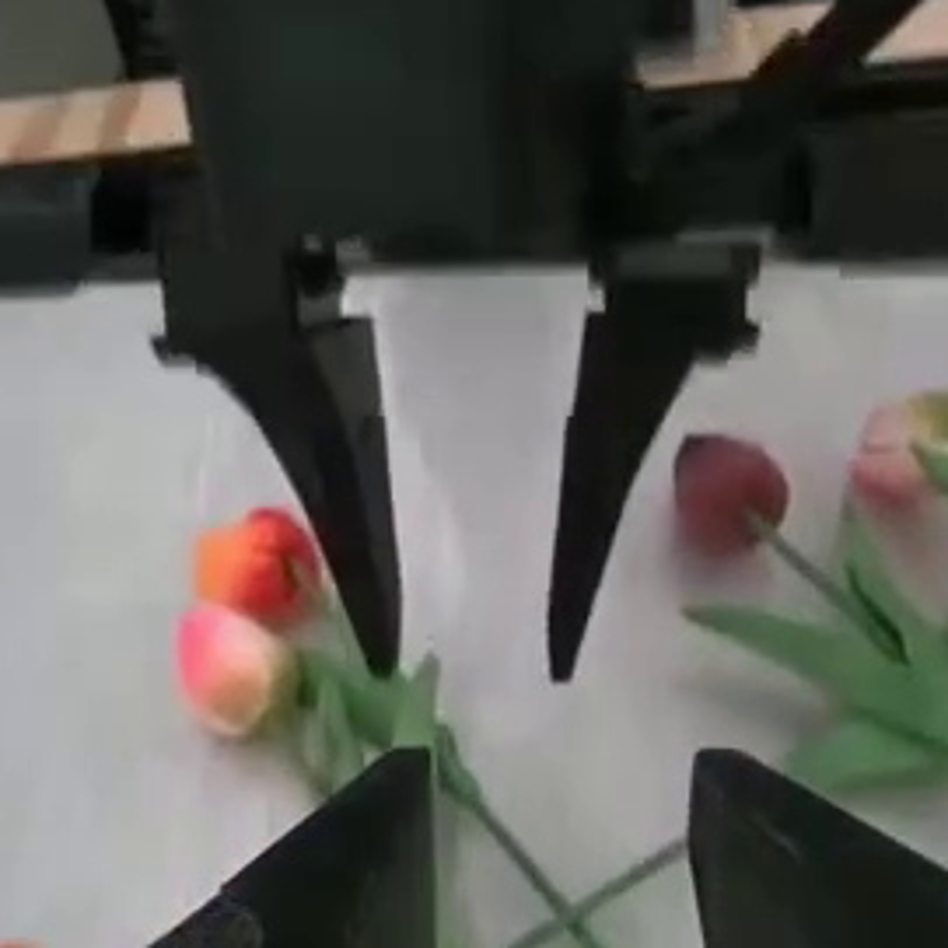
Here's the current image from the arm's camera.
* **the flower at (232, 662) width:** 0.039 m.
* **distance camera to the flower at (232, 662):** 0.340 m.
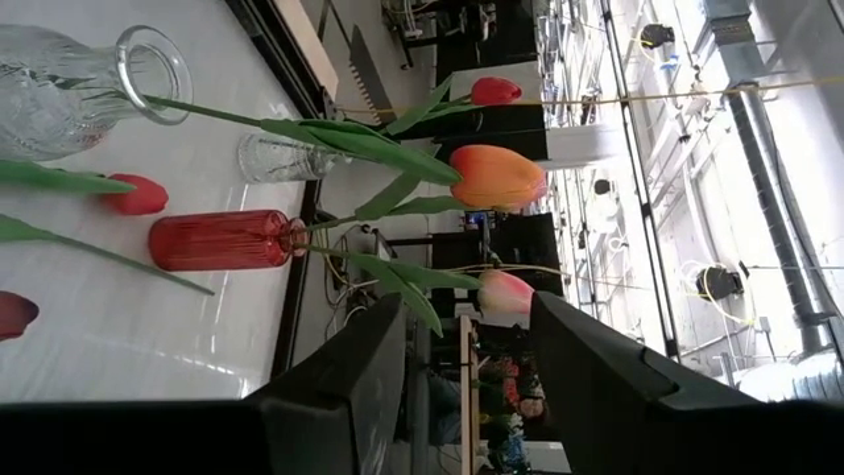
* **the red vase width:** 0.050 m.
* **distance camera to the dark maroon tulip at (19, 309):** 0.256 m.
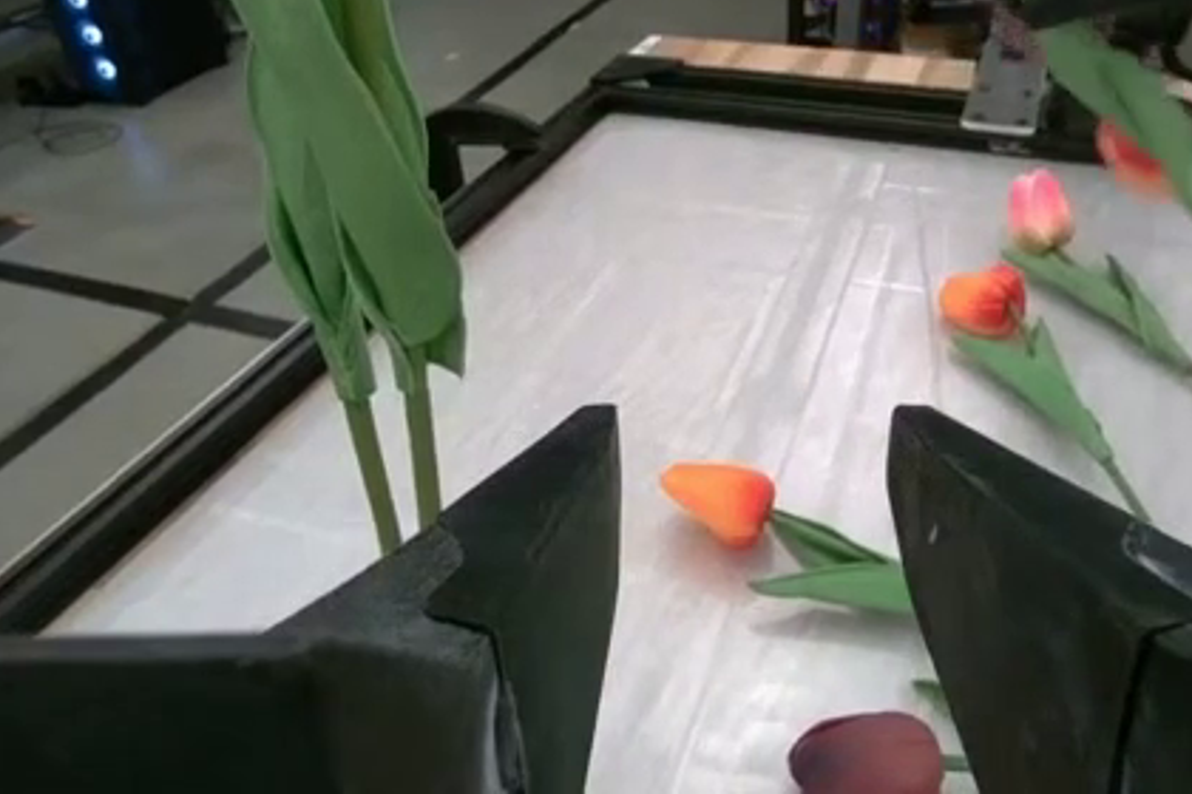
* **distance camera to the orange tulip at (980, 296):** 0.469 m.
